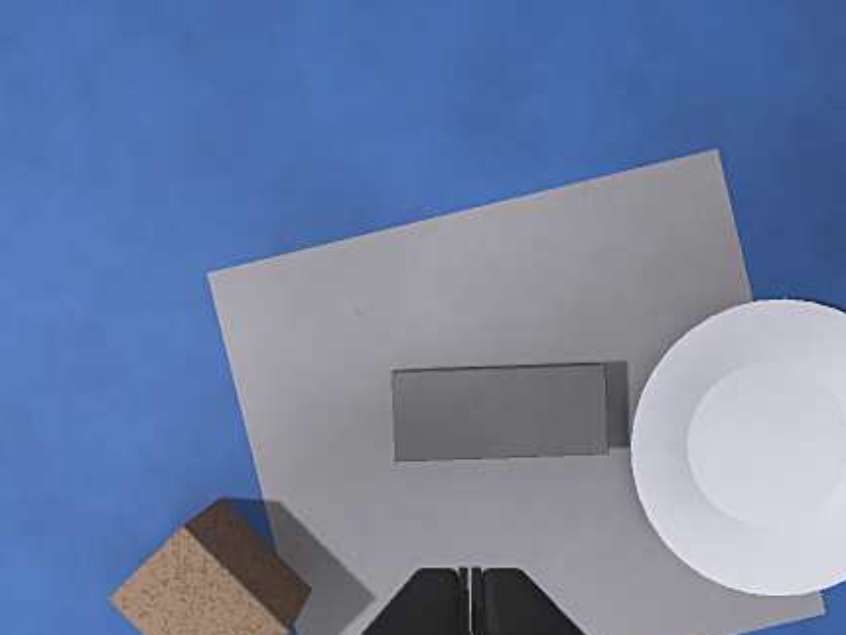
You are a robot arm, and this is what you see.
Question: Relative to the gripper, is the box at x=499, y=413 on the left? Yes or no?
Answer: no

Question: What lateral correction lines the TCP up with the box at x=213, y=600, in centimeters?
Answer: left: 12.3 centimeters

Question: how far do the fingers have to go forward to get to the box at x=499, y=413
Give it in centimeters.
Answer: 21.0 centimeters

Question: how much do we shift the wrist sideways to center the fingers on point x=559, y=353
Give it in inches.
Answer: right: 2.5 inches

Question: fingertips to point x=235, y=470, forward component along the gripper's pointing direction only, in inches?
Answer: 8.5 inches

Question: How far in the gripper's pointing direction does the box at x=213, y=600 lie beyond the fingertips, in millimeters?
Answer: 148 millimeters

